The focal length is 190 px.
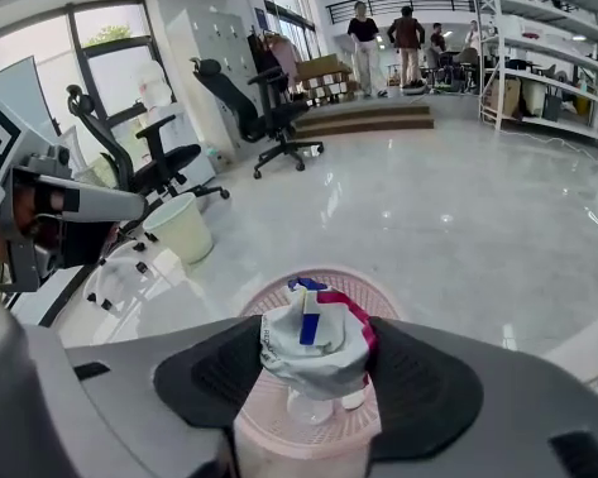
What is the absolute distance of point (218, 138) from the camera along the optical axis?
2.050m

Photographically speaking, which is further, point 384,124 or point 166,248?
point 384,124

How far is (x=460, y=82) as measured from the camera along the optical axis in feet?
5.745

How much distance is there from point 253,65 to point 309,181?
2.205 metres

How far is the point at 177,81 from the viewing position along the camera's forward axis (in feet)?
5.487

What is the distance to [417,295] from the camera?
0.482 metres

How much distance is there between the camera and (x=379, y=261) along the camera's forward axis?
61.5cm

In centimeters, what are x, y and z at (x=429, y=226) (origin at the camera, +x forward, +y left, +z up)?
(65.1, -50.9, 4.2)

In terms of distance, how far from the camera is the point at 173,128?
57.23 inches

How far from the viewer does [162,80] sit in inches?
48.49

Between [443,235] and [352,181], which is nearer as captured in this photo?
[443,235]

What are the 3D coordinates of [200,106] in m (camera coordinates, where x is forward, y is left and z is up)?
(1.826, 1.179, 1.505)

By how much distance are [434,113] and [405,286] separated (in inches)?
104.74

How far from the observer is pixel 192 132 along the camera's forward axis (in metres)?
1.651

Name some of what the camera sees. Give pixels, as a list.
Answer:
- pink mesh bin [336, 277]

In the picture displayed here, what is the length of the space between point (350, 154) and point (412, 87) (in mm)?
1773

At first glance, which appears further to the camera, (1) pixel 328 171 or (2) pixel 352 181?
(1) pixel 328 171

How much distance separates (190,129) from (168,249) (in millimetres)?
1277
